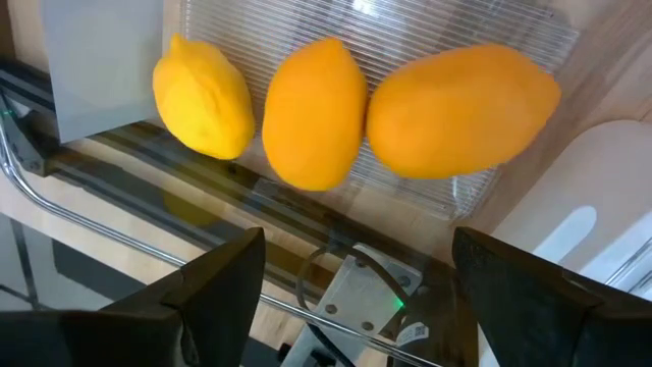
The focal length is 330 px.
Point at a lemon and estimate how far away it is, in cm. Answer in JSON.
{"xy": [204, 97], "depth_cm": 16.9}
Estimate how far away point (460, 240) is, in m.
0.102
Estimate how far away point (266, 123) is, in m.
0.165
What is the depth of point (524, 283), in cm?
7.3
